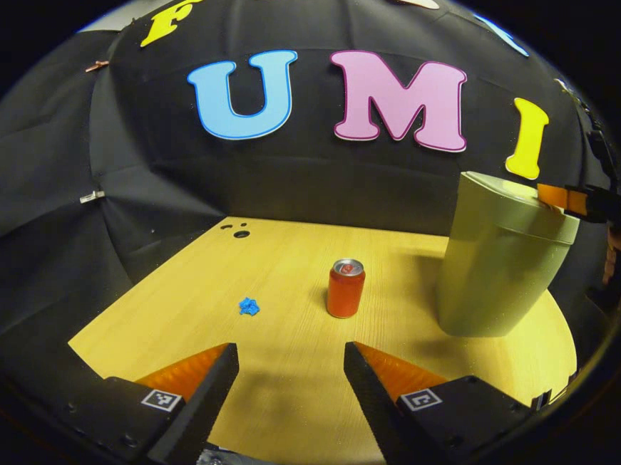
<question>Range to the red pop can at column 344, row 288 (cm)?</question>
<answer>35.5</answer>
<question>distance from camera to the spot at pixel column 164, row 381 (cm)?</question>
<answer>7.4</answer>
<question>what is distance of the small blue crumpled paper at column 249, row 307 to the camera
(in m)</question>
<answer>0.409</answer>
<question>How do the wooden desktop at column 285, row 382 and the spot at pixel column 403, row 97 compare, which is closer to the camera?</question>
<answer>wooden desktop at column 285, row 382</answer>
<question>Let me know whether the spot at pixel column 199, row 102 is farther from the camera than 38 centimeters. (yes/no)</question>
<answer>yes</answer>
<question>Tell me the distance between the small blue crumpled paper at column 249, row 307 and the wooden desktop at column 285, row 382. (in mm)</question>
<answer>190</answer>
